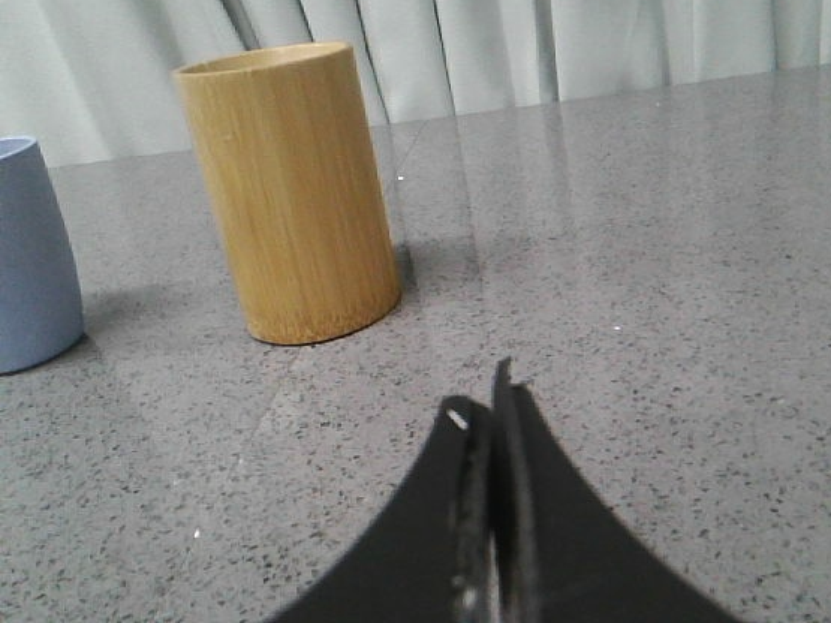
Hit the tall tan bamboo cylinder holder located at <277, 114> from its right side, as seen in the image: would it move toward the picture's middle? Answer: No
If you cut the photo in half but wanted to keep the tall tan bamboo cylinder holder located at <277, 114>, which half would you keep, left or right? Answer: Left
